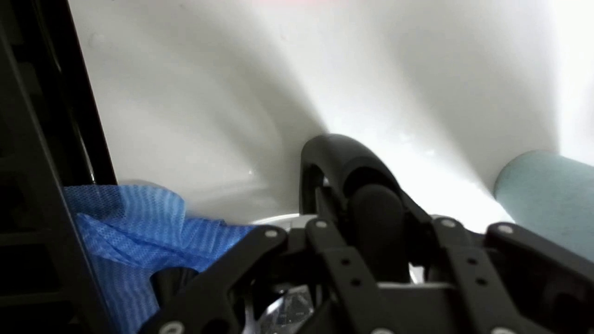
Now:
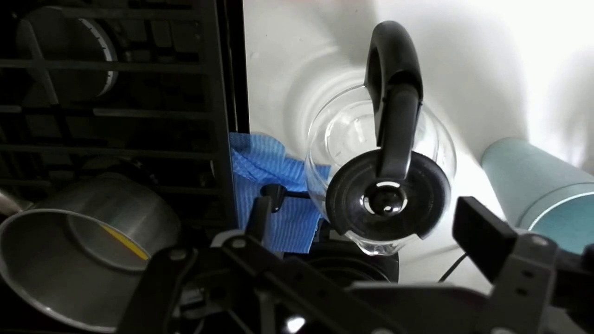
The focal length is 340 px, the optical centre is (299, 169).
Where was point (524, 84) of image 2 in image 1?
[556, 68]
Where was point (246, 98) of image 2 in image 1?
[97, 123]
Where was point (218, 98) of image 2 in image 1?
[22, 128]
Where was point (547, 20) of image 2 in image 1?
out of view
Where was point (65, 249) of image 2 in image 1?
out of view
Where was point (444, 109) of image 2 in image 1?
[438, 116]
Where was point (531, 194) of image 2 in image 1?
out of view
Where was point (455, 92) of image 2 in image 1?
[454, 87]
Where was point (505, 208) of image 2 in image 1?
hidden
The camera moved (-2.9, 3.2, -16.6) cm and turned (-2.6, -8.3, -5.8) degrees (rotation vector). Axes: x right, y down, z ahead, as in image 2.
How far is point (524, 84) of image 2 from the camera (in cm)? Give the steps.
Match in image 1: (556, 68)
Lens distortion: small
Without the rotation = (556, 68) rotated by (2.6, 8.3, 5.8) degrees = (660, 69)
Parallax in x = 660 - 524 = 136 px
Pixels from centre = 660 - 299 = 361 px
Depth = (focal length * move right - pixels from centre * move ahead) / parallax = (340 * (-2.9) - 361 * (-16.6)) / 136 = (-986 - (-5992.6)) / 136 = 5006.6 / 136 = 36.8 cm
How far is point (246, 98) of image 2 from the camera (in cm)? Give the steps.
Match in image 1: (97, 123)
Lens distortion: small
Without the rotation = (97, 123) rotated by (2.6, 8.3, 5.8) degrees = (163, 94)
Parallax in x = 163 - 246 = -83 px
Pixels from centre = 163 - 299 = -136 px
Depth = (focal length * move right - pixels from centre * move ahead) / parallax = (340 * (-2.9) - (-136) * (-16.6)) / (-83) = (-986 - 2257.6) / (-83) = -3243.6 / (-83) = 39.1 cm
